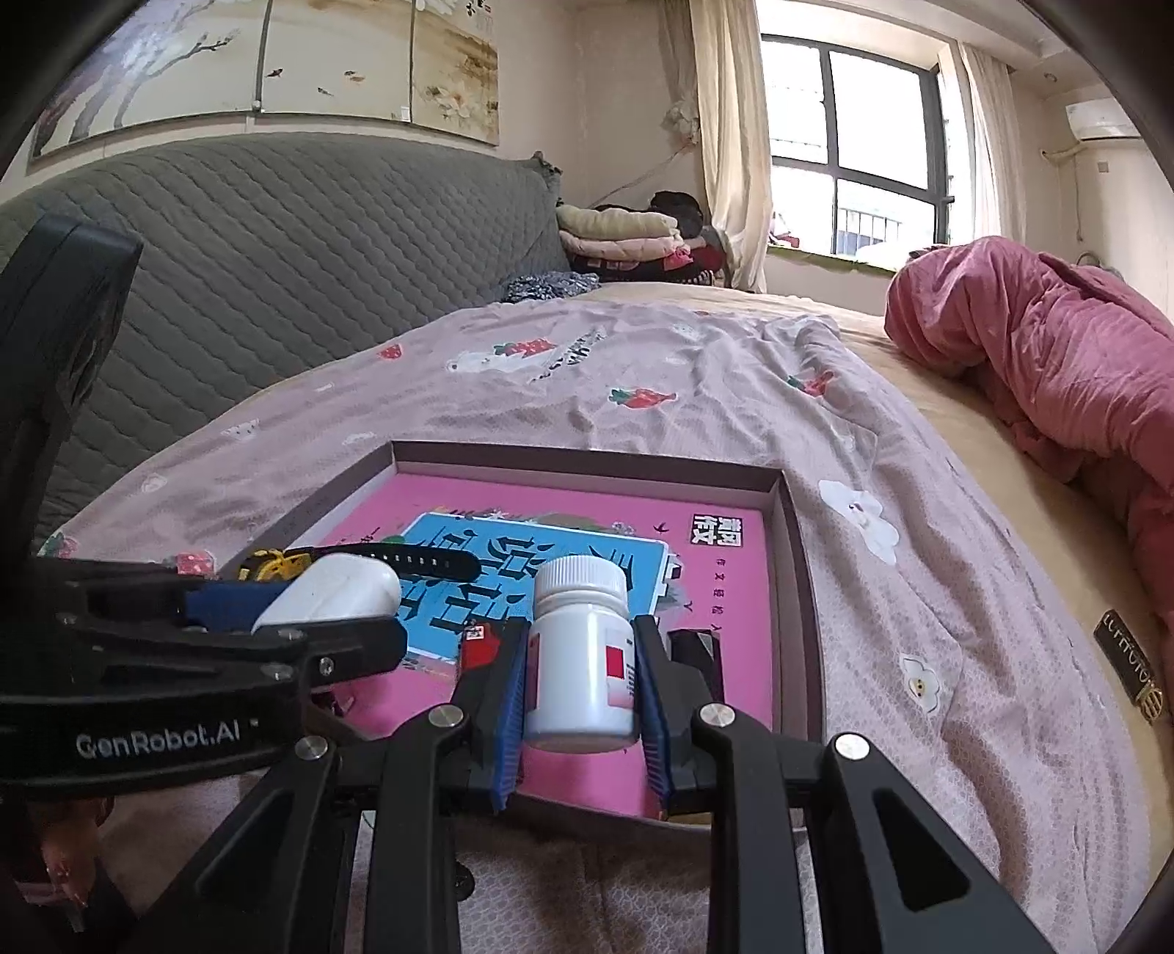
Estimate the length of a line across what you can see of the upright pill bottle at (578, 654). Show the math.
Physical span ≈ 2.5 cm
Opposite edges: (527, 654), (634, 654)
Apparent span = 634 - 527 = 107 px
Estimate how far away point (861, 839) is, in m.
0.043
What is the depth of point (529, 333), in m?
0.752
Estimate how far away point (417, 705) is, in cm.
16.9
